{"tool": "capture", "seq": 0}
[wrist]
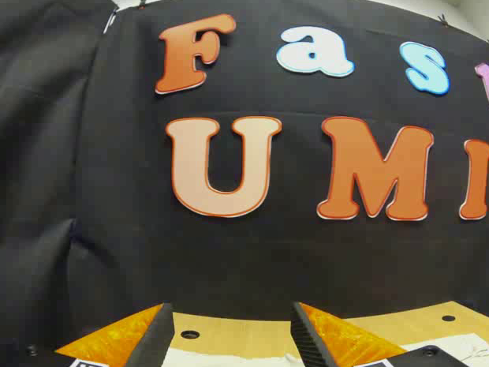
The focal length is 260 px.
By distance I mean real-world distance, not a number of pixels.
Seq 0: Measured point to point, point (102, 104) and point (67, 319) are 79.8 cm apart.
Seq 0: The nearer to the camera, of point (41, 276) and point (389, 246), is point (41, 276).
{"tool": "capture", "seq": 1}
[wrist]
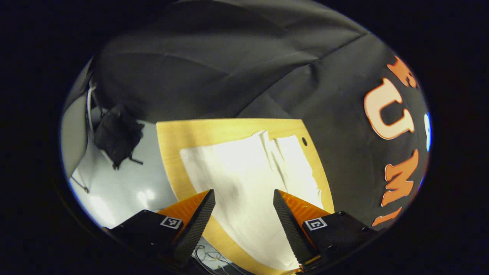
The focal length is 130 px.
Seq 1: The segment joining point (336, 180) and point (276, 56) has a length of 81.1 cm.
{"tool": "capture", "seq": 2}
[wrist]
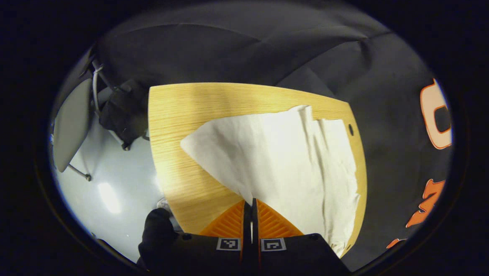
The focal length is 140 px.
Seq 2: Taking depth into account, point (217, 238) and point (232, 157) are 11.2 cm apart.
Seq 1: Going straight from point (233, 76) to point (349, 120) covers 63.1 cm.
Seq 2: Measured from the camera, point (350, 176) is 30.6 cm away.
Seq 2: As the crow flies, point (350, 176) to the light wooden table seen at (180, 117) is 47.2 cm.
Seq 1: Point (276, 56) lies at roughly 41.6 cm from the camera.
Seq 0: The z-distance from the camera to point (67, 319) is 53.6 cm.
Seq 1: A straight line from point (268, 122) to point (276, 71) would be 34.9 cm long.
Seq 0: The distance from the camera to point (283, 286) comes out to 68.5 cm.
